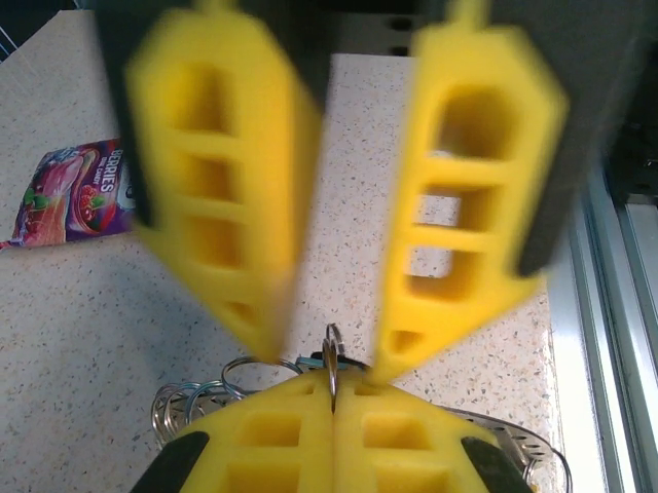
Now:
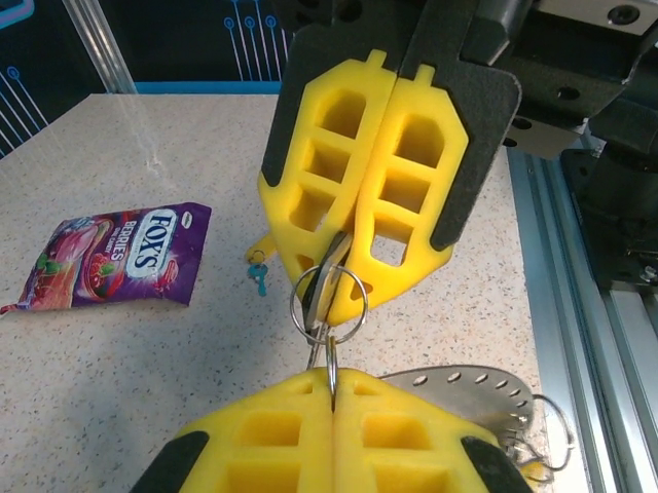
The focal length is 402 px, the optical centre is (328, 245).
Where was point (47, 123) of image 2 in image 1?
[16, 47]
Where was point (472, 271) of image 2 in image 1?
hidden
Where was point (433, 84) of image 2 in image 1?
moved
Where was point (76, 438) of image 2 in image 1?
[87, 367]
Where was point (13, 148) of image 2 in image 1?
out of view
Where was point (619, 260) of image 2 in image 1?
[638, 172]
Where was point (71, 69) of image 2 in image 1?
out of view
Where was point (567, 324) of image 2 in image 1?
[578, 240]
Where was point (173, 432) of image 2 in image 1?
[180, 359]
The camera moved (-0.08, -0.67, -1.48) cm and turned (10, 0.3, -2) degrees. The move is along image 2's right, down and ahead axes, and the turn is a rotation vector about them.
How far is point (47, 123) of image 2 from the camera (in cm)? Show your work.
In image 1: (16, 47)
Lens distortion: small
With the camera's turn undone = (16, 47) rotated by (-10, -0.3, 2) degrees = (39, 118)
Shift in x = 39 − 47 = -8 px, too small to triangulate
Depth by eye ≈ 65.1 cm
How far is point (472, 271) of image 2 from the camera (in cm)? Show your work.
In image 1: hidden, so can't triangulate
Depth by eye ≈ 35.1 cm
